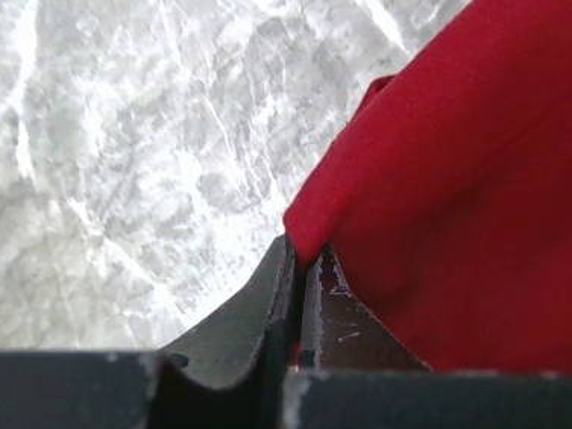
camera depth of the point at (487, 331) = 7 in
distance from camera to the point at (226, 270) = 8 in
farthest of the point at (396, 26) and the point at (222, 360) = The point at (396, 26)
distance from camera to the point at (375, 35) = 8 in
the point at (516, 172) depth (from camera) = 7 in
